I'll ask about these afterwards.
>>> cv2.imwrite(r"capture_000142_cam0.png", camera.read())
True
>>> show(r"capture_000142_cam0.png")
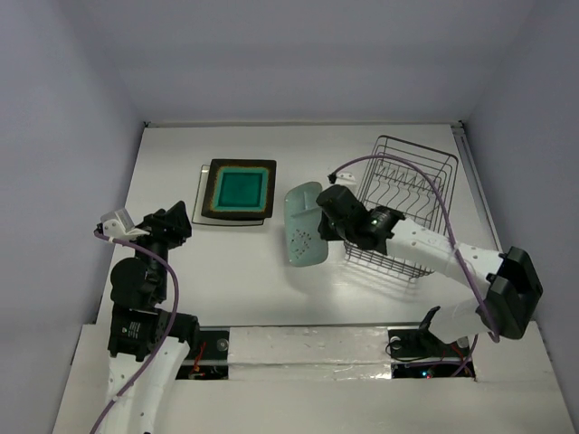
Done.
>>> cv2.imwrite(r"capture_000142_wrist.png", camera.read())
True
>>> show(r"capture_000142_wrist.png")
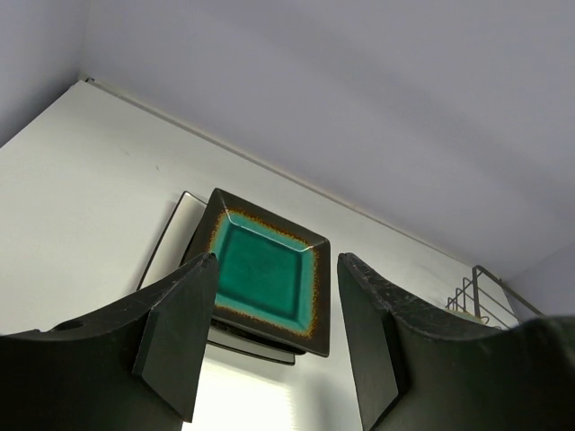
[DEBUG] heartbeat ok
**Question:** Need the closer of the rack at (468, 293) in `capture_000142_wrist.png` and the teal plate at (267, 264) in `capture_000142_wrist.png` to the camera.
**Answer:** the teal plate

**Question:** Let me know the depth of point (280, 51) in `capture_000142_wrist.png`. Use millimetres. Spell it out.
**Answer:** six hundred eight millimetres

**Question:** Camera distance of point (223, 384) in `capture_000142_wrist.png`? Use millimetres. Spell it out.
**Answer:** three hundred ninety-one millimetres

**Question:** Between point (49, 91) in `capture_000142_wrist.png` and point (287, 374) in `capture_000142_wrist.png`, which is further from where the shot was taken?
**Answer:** point (49, 91) in `capture_000142_wrist.png`

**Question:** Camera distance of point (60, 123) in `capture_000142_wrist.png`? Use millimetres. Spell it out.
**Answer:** five hundred fourteen millimetres

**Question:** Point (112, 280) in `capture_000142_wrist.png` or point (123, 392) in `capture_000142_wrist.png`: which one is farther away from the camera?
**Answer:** point (112, 280) in `capture_000142_wrist.png`

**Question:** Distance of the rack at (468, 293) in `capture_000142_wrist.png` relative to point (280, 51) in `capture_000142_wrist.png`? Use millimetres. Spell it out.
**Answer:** six hundred eighty-four millimetres

